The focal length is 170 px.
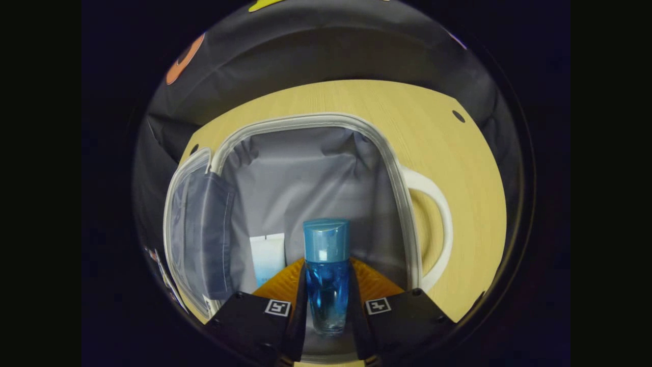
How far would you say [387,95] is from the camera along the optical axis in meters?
0.345

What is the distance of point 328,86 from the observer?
38.5 cm

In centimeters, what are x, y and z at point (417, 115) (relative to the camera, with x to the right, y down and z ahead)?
(22.7, -22.7, 30.9)

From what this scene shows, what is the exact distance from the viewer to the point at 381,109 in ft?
1.056

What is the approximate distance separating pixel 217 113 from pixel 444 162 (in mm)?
758

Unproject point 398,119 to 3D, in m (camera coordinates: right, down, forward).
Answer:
(0.169, -0.202, 0.307)

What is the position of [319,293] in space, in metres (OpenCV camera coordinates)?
(-0.003, 0.086, 0.115)

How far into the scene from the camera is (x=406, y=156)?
10.70 inches

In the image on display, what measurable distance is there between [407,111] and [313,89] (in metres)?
0.272

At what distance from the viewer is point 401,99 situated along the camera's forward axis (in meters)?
0.335

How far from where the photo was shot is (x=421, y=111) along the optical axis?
0.313 m

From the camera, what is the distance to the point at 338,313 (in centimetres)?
10.9

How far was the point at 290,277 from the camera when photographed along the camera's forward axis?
0.353ft

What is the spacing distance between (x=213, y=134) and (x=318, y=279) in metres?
0.522

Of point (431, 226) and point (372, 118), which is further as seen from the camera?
point (372, 118)

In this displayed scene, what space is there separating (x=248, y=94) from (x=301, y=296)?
0.626m

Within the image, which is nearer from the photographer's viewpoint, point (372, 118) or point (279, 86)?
point (372, 118)

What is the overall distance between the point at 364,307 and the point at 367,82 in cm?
56.3

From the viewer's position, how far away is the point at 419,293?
0.220 feet

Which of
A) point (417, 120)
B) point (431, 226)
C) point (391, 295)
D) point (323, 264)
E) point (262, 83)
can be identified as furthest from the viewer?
point (262, 83)

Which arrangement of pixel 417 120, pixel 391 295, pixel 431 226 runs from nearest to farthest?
pixel 391 295
pixel 431 226
pixel 417 120

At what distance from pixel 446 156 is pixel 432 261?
0.231m
